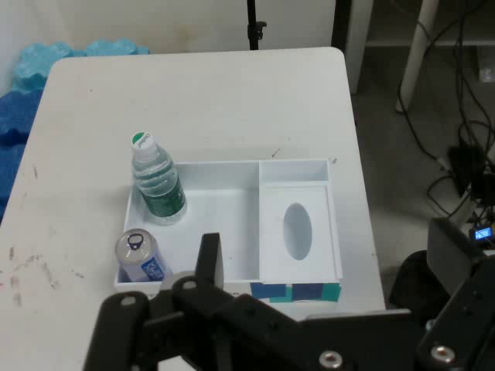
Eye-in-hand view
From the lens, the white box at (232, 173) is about 73 cm away.
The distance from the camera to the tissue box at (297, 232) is 64 cm.
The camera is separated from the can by 57 cm.
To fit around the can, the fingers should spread 5 cm.
